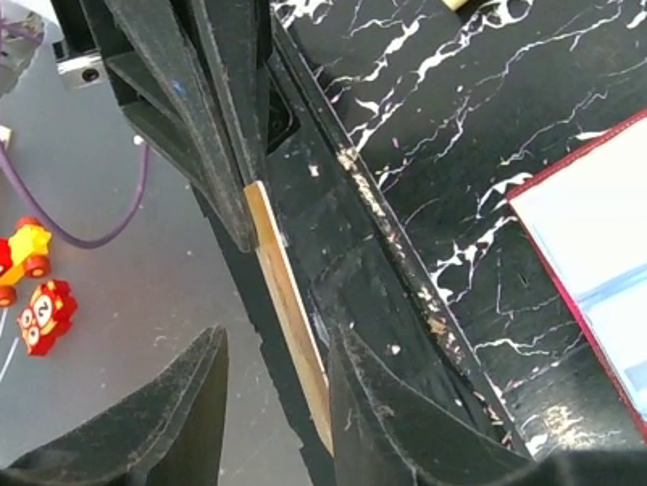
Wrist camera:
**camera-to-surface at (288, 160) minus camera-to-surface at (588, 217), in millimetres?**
143 mm

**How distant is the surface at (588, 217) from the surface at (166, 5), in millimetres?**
265 mm

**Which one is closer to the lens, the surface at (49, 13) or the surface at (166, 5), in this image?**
The surface at (166, 5)

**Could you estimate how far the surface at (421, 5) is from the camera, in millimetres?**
452 mm

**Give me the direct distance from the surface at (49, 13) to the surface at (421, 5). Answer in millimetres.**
259 mm

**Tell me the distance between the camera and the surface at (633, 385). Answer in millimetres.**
323 mm

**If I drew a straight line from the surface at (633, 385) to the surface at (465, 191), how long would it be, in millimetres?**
148 mm

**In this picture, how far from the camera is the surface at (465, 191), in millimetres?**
406 mm

